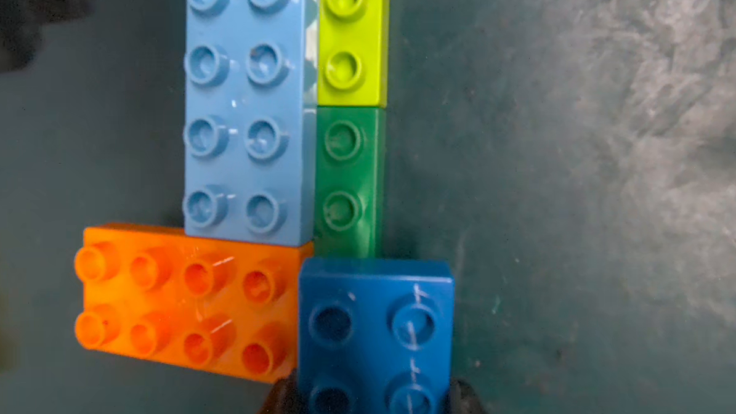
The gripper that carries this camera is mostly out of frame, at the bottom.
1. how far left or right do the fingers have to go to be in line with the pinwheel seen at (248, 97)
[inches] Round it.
1 to the left
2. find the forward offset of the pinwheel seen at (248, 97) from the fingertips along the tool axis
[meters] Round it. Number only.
0.03
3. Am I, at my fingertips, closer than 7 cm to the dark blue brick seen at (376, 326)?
yes
